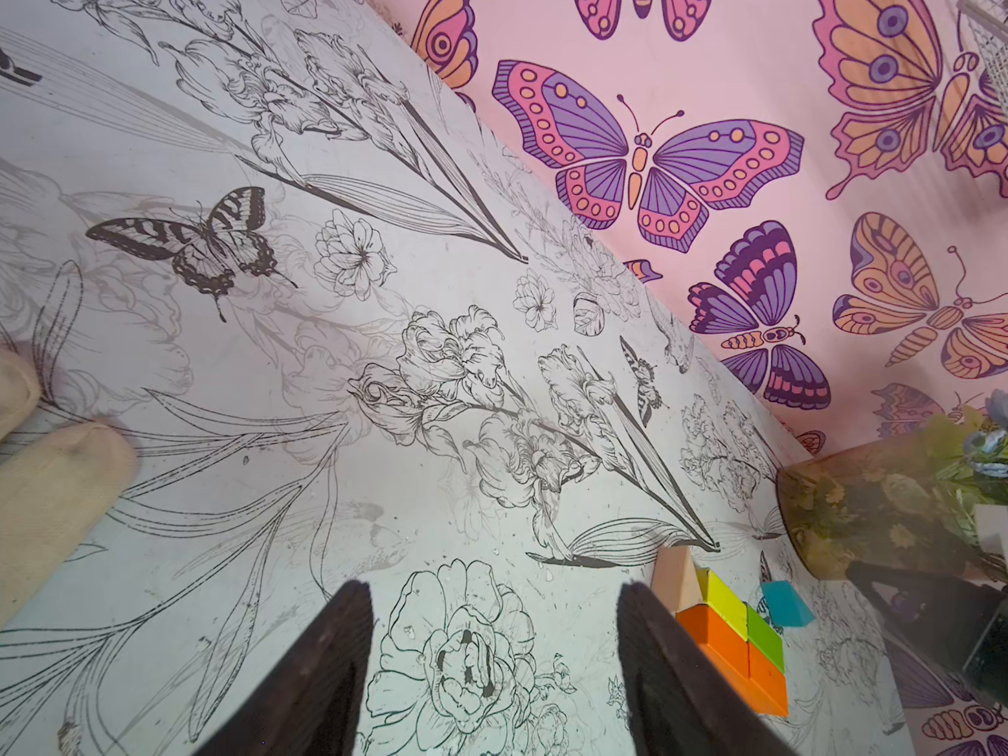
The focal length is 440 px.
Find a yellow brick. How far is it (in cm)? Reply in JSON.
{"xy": [720, 598], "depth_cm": 36.6}
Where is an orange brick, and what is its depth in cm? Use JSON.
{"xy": [767, 679], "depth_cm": 36.3}
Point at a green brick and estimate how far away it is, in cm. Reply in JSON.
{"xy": [762, 635], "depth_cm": 38.5}
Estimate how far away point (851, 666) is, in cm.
54.2
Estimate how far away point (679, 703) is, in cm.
6.5
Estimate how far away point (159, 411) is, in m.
0.196
